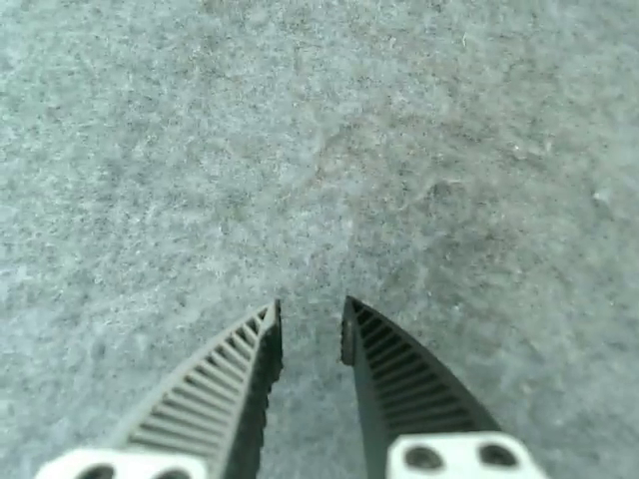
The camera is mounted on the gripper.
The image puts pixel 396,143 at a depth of 16.9 centimetres.
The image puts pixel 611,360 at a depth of 15.2 centimetres.
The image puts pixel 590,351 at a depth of 15.2 centimetres.
